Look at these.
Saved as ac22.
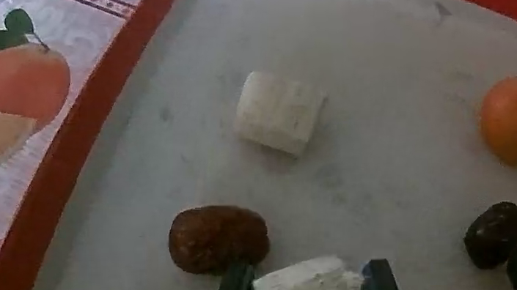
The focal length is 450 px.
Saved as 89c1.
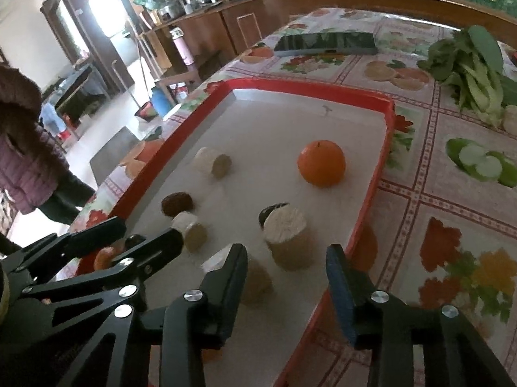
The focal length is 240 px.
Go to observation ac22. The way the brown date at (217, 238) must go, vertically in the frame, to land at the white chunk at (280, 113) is up.
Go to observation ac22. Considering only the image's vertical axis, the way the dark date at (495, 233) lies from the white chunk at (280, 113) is down.
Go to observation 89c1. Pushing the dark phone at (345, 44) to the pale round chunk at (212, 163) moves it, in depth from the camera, closer
